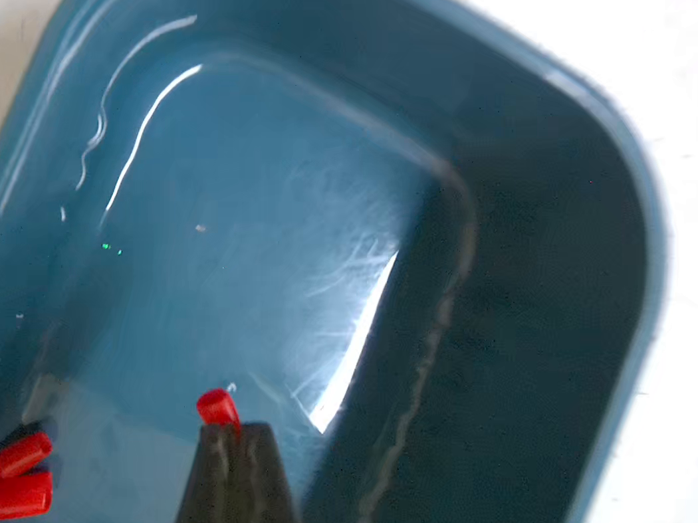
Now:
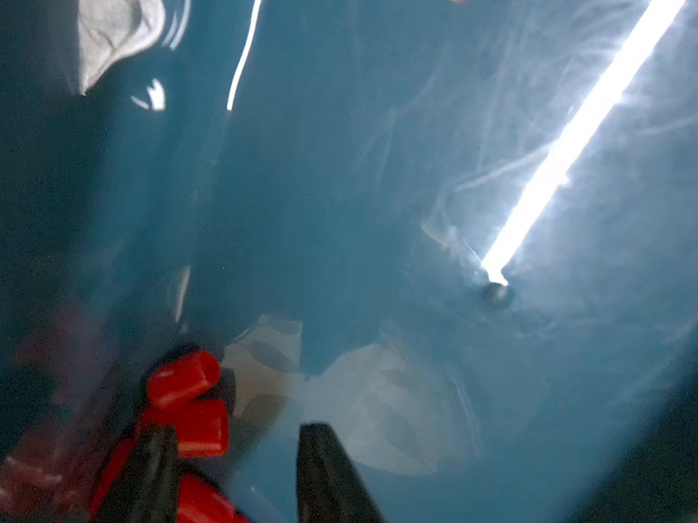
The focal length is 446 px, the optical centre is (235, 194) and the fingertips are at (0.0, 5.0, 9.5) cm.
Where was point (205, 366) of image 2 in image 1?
[41, 443]
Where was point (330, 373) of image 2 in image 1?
[131, 449]
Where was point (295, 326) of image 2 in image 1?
[110, 408]
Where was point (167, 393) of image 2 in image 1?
[9, 464]
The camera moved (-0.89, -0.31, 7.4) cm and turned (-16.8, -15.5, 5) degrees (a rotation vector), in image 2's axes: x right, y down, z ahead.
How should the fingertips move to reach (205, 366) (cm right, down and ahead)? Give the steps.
In image 1: (41, 443)
Lens distortion: small, but non-square pixels can throw off triangulation
Depth by eye ≈ 10.8 cm
Right of the camera ≈ -0.7 cm
Down from the camera ≈ 3.9 cm
From the fingertips = (right, down, depth) − fingertips = (-0.7, 3.9, 10.8) − (0.0, 5.0, 9.5) = (-0.7, -1.1, 1.3) cm
Between the fingers? no
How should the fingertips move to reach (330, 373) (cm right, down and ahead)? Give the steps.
In image 1: (131, 449)
Lens distortion: small, but non-square pixels can throw off triangulation
Depth by eye ≈ 10.7 cm
Right of the camera ≈ 2.3 cm
Down from the camera ≈ 4.0 cm
From the fingertips = (right, down, depth) − fingertips = (2.3, 4.0, 10.7) − (0.0, 5.0, 9.5) = (2.3, -1.0, 1.2) cm
Between the fingers? maybe
